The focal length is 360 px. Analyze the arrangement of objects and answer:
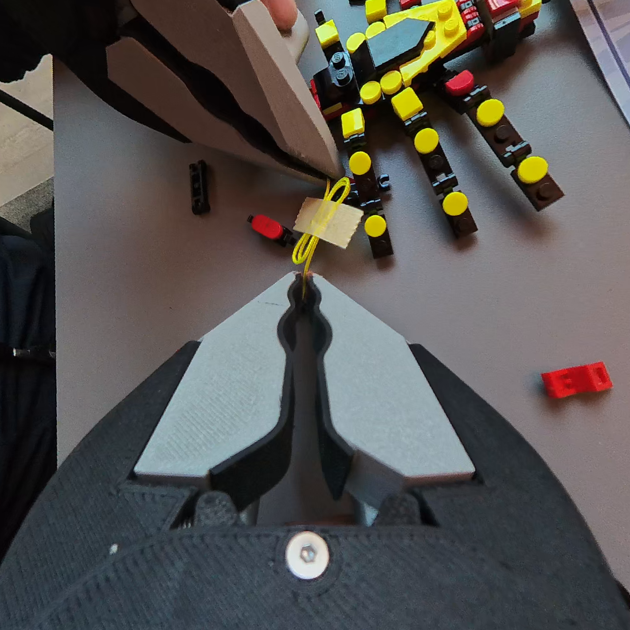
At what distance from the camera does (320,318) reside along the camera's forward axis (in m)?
0.107

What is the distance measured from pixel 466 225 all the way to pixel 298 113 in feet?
0.239

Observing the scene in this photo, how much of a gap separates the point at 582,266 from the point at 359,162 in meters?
0.084

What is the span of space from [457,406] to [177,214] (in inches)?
6.73

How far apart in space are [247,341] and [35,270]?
1.203ft

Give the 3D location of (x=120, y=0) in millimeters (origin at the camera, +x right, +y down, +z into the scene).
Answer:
(-70, -114, 126)

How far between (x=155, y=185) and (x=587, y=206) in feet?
0.662

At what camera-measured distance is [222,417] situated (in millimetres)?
75

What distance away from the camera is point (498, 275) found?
0.130 meters

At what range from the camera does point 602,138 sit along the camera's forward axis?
12.4 centimetres

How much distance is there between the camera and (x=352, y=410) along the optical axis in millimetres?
77

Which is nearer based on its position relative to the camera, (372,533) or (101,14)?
(372,533)

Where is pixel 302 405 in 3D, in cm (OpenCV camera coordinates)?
(-0.6, 3.8, 15.0)

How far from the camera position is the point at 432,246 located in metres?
0.140

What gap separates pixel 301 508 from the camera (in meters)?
0.144

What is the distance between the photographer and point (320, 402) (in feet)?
0.265

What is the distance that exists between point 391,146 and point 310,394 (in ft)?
0.362

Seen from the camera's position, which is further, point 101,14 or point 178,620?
point 101,14

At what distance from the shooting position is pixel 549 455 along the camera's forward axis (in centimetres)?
11.8

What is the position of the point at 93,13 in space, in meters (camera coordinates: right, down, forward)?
(-0.080, -0.109, 0.125)
